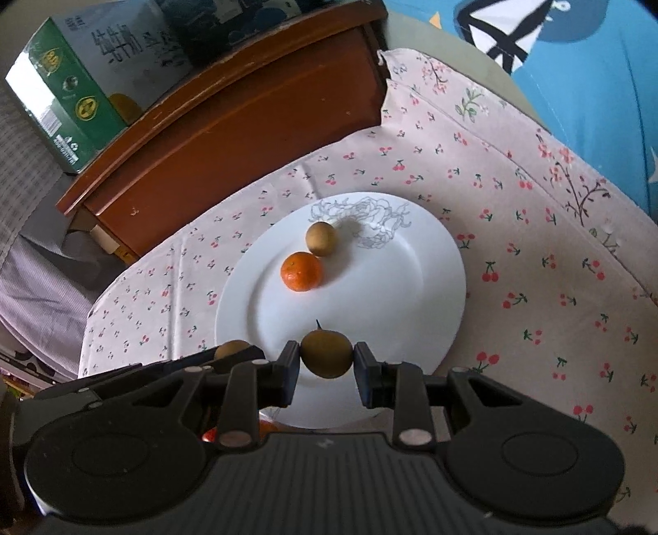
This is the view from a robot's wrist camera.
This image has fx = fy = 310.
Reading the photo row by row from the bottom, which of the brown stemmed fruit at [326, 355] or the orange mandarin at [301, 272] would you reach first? the brown stemmed fruit
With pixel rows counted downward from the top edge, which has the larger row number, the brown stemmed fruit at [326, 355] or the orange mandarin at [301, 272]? the brown stemmed fruit
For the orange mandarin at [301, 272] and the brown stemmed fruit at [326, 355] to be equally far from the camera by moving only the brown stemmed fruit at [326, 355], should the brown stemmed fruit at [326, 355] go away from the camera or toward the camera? away from the camera
